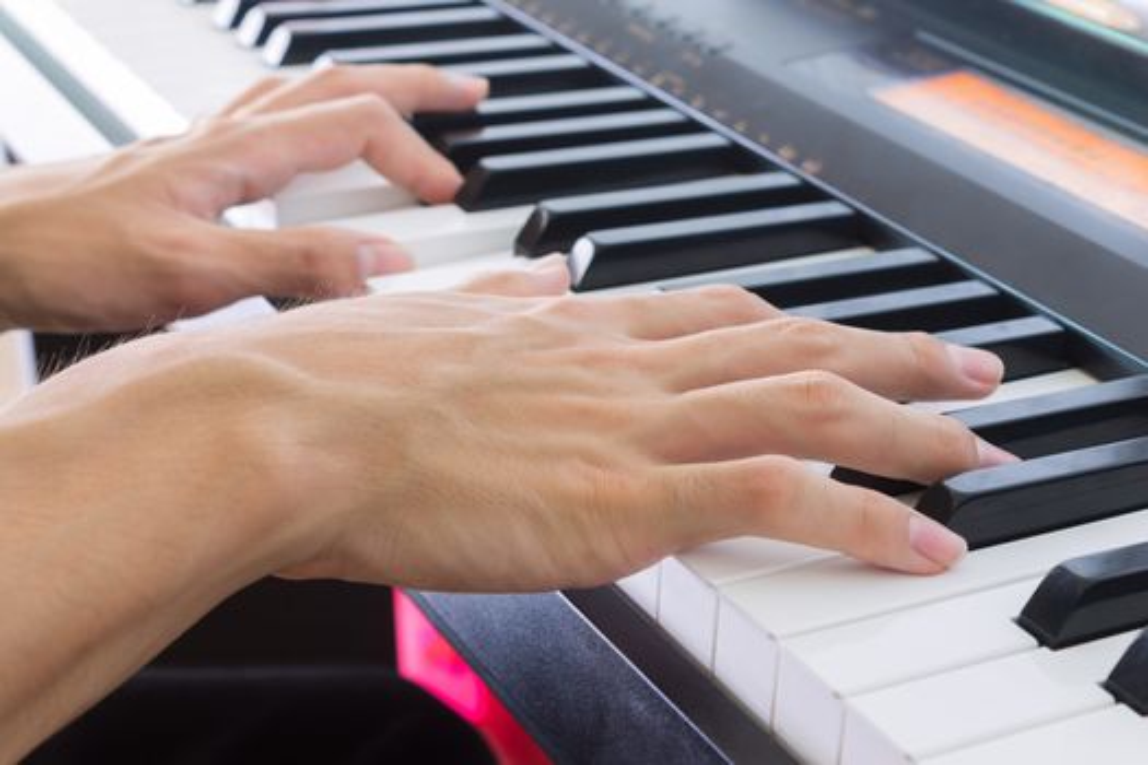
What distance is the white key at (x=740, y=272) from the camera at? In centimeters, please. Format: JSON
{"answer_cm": 69.0}
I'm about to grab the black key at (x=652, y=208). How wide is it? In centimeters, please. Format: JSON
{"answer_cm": 0.9}
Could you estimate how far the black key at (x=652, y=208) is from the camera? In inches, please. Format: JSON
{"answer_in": 28.6}
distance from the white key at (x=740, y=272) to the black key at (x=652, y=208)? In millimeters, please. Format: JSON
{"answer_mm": 47}
